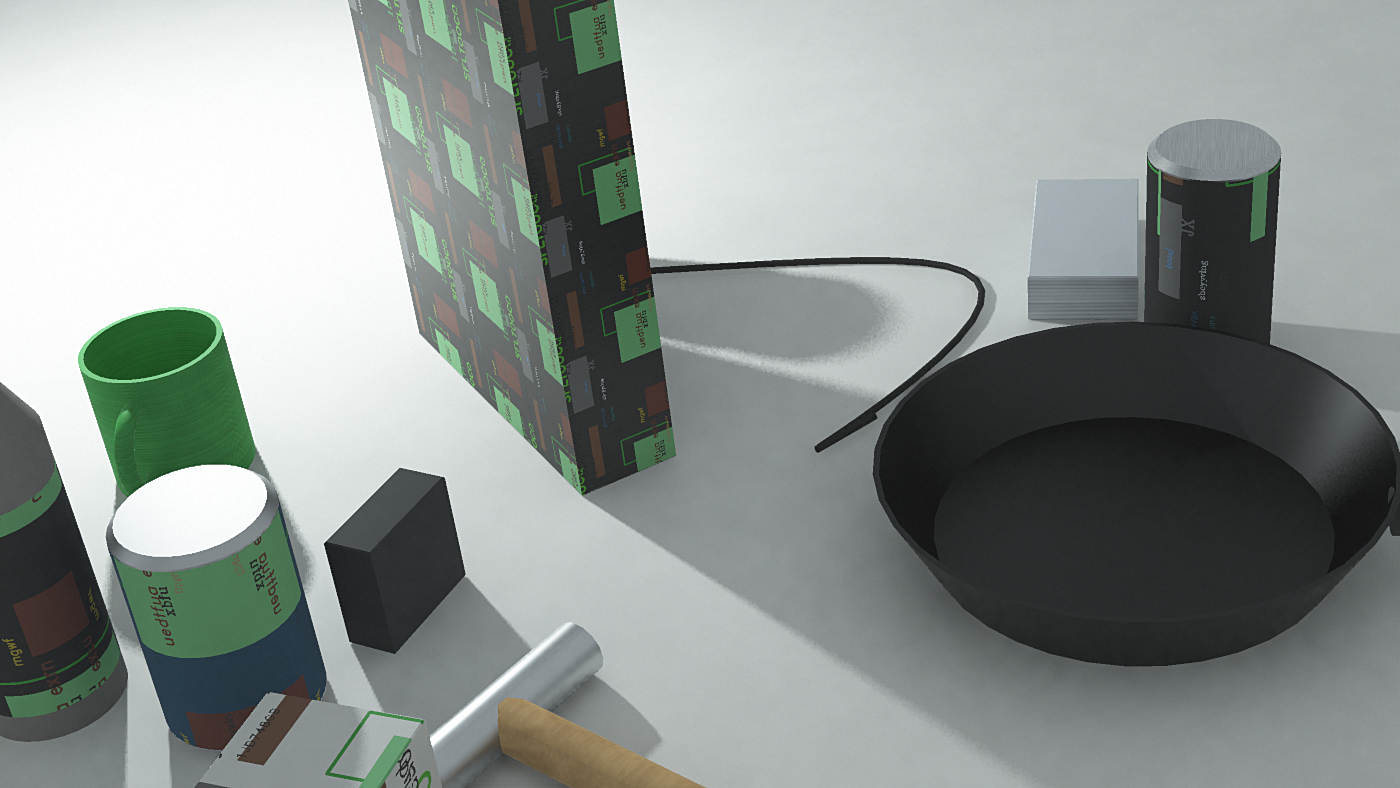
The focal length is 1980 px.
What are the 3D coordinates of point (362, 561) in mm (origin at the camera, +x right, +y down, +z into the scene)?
(-153, 76, 899)

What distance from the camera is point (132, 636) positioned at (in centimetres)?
95.9

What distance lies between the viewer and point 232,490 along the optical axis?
2.815 ft

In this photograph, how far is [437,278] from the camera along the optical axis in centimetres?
110.0

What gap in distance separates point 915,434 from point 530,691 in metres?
0.240

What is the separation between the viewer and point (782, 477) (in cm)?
101.3

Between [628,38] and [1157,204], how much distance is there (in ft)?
2.000

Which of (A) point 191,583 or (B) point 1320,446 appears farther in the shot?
(B) point 1320,446

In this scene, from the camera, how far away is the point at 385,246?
1.273 metres

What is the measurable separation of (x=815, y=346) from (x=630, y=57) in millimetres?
451

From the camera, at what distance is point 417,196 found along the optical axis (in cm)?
107.8

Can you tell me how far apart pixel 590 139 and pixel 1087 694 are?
0.339 metres

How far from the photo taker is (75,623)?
88.5 centimetres

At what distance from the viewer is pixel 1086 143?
4.231 ft

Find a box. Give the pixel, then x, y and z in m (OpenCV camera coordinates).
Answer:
(395, 560), at (-0.140, 0.077, 0.913)

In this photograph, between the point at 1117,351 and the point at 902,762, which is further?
the point at 1117,351

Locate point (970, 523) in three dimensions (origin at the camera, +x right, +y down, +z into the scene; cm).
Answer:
(13.1, 6.3, 95.7)

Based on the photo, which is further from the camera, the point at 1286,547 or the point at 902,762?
the point at 1286,547
